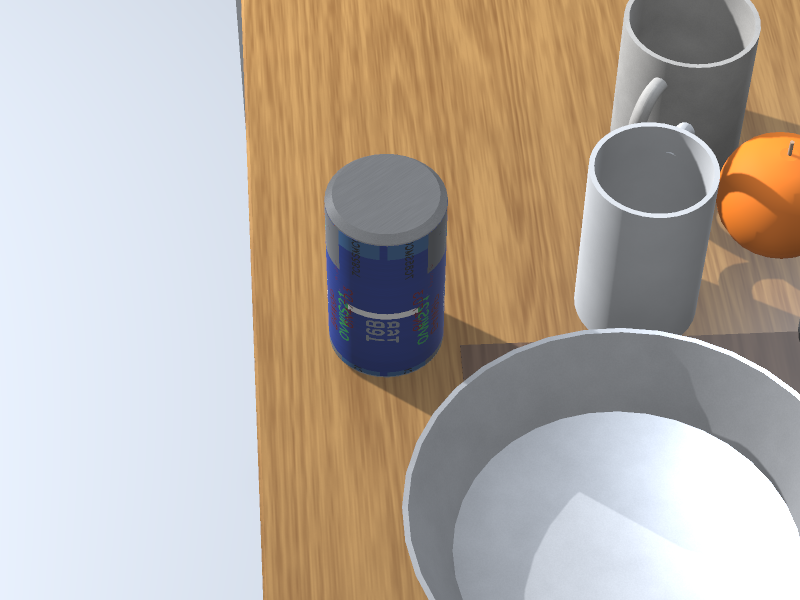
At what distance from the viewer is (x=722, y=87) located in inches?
47.03

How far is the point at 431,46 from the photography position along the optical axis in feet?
4.364

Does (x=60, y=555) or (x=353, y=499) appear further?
(x=60, y=555)

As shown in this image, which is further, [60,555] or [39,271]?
[39,271]

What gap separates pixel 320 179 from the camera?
49.36 inches

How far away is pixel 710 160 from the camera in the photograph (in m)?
1.111

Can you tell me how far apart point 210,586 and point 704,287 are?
40.78 inches

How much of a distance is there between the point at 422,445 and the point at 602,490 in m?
0.106

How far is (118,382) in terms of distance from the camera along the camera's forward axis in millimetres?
2284

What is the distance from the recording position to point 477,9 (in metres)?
1.353

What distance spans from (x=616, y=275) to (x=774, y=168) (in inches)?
4.78

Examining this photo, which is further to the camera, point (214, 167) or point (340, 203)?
point (214, 167)

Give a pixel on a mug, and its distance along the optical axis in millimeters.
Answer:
(683, 84), 1188 millimeters

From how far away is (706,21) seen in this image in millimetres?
1249

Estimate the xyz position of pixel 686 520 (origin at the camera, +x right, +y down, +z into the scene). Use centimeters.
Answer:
(15.4, 11.8, 108.8)

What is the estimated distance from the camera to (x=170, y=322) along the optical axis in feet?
7.676

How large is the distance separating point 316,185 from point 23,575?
100.2 cm

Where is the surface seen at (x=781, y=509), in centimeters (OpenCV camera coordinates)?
(20.6, 11.3, 109.3)
